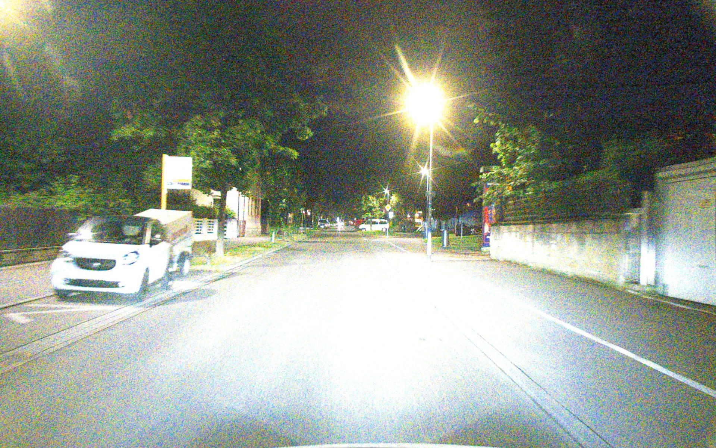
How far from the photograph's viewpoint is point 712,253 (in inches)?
435

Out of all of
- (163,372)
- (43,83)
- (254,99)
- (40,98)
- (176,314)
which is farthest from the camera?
(43,83)

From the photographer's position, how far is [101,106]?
25797mm

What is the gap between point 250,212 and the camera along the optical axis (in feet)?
181

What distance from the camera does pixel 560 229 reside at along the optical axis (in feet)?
57.0

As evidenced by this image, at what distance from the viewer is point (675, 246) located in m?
12.3

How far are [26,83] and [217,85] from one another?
1026 cm

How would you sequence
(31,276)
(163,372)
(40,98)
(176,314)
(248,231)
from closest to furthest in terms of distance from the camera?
(163,372)
(176,314)
(31,276)
(40,98)
(248,231)

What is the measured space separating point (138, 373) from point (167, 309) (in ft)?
14.8

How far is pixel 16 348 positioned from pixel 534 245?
633 inches

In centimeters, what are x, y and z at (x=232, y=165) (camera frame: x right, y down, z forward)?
(-424, -170, 1948)

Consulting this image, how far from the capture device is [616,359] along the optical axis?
22.0 ft

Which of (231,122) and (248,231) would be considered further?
(248,231)

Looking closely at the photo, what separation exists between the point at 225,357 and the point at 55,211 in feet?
45.9

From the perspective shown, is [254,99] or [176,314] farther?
[254,99]

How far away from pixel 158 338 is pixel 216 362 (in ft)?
5.58

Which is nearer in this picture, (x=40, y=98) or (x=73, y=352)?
(x=73, y=352)

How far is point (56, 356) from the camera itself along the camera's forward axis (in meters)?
6.88

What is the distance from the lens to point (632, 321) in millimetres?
9207

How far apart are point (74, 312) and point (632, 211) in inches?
448

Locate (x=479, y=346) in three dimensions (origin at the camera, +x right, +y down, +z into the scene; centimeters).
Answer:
(148, 154, 770)

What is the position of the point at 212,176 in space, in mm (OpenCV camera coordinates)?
(-5492, -1525, 21909)

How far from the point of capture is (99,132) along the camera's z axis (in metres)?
26.6
